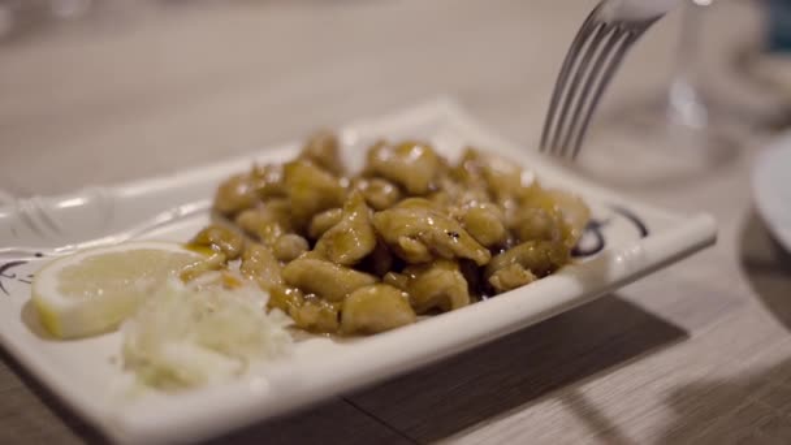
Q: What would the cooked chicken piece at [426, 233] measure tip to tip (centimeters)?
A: 3.9 centimeters
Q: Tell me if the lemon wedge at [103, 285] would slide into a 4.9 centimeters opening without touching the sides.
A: yep
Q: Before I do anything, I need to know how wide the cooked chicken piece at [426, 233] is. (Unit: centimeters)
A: 1.9 centimeters
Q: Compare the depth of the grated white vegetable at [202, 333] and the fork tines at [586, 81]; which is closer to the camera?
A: the grated white vegetable
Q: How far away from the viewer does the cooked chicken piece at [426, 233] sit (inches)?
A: 15.2 inches
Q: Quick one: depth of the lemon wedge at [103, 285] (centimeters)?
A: 37.9 centimeters
